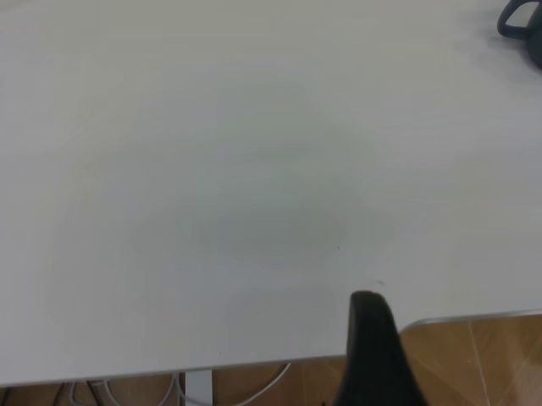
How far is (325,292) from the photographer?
0.466m

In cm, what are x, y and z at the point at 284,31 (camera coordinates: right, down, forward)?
(0.9, -20.5, 60.1)

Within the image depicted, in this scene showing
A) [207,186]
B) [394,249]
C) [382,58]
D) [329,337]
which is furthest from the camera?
[382,58]

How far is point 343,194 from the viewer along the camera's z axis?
1.668 ft

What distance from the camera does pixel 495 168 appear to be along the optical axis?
515 mm

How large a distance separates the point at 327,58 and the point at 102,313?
14.02 inches

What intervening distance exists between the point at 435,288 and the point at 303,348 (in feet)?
0.424

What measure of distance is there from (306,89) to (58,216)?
28.8 centimetres

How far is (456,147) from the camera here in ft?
1.728

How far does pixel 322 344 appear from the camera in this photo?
446 millimetres

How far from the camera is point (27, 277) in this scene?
1.586ft

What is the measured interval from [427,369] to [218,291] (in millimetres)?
985

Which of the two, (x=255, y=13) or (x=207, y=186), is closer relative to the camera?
(x=207, y=186)

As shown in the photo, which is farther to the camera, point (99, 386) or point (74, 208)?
point (99, 386)

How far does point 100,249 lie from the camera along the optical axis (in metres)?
0.493

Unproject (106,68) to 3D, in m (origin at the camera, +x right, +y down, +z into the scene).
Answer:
(-0.191, -0.158, 0.587)

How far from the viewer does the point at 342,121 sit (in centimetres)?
54.6

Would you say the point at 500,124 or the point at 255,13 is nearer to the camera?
the point at 500,124

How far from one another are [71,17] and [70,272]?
324 mm

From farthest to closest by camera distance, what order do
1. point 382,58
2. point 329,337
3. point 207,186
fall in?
point 382,58
point 207,186
point 329,337

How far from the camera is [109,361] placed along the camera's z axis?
44.8 cm

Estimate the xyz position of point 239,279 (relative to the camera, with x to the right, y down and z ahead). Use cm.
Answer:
(-3.4, 6.5, 47.5)

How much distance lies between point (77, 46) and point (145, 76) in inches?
3.73
